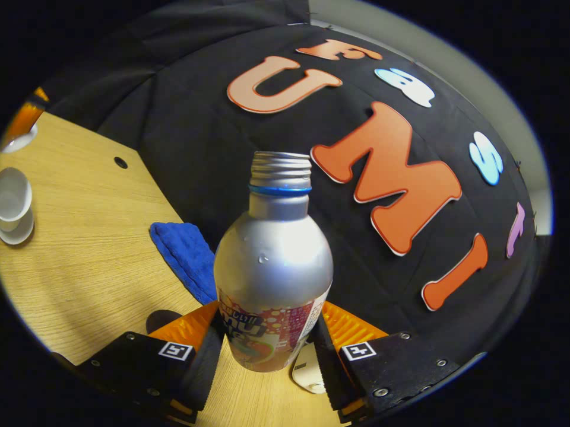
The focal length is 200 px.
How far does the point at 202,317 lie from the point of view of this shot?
4.0 inches
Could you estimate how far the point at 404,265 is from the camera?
15.7 inches
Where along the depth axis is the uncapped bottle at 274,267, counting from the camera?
2.9 inches
